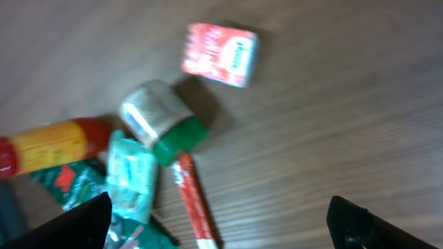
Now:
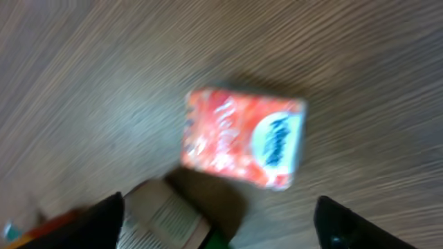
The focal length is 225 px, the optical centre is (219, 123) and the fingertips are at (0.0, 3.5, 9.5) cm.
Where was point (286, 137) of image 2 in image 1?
[242, 52]
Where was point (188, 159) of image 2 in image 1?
[186, 65]
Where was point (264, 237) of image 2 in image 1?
[228, 129]
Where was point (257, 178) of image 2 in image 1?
[224, 77]
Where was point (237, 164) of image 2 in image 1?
[214, 67]
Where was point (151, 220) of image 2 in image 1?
[160, 95]
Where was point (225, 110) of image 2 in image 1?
[211, 34]
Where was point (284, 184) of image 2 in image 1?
[241, 83]
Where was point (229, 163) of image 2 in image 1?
[209, 67]
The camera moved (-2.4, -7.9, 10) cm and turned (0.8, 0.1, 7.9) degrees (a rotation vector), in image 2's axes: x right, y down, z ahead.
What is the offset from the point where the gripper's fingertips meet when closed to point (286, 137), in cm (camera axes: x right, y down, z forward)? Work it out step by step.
In image 1: (242, 52)
Lens distortion: small
Corrected for the turn = (242, 52) rotated by (-0.8, -0.1, -7.9) degrees = (232, 53)
Disparity in y = 53 - 137 = -84 px
Pixels from centre = 53 - 123 = -70 px
Depth = (focal length * move down - pixels from centre * move ahead) / disparity = (225 * (-7.9) - (-70) * 10) / (-84) = (-1777.5 - (-700)) / (-84) = -1077.5 / (-84) = 12.8 cm
Right of the camera = (x - centre x) * depth / focal length = (286 - 219) * 12.8 / 225 = 3.8 cm
Down from the camera = (y - centre y) * depth / focal length = (137 - 123) * 12.8 / 225 = 0.8 cm
Offset = (right, down, depth) - fingertips = (3.8, 0.8, 12.8) - (0.0, 3.5, 9.5) = (3.8, -2.7, 3.3) cm
Would closing now pinch that exact spot? no
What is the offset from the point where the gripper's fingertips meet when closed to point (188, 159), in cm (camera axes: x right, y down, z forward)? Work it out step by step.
In image 1: (186, 65)
Lens distortion: small
Corrected for the turn = (186, 65) rotated by (-0.8, -0.1, -7.9) degrees = (178, 73)
Disparity in y = 73 - 159 = -86 px
Pixels from centre = 73 - 123 = -50 px
Depth = (focal length * move down - pixels from centre * move ahead) / disparity = (225 * (-7.9) - (-50) * 10) / (-86) = (-1777.5 - (-500)) / (-86) = -1277.5 / (-86) = 14.9 cm
Right of the camera = (x - centre x) * depth / focal length = (188 - 219) * 14.9 / 225 = -2.1 cm
Down from the camera = (y - centre y) * depth / focal length = (159 - 123) * 14.9 / 225 = 2.4 cm
Offset = (right, down, depth) - fingertips = (-2.1, 2.4, 14.9) - (0.0, 3.5, 9.5) = (-2.1, -1.1, 5.4) cm
Would closing now pinch that exact spot? no
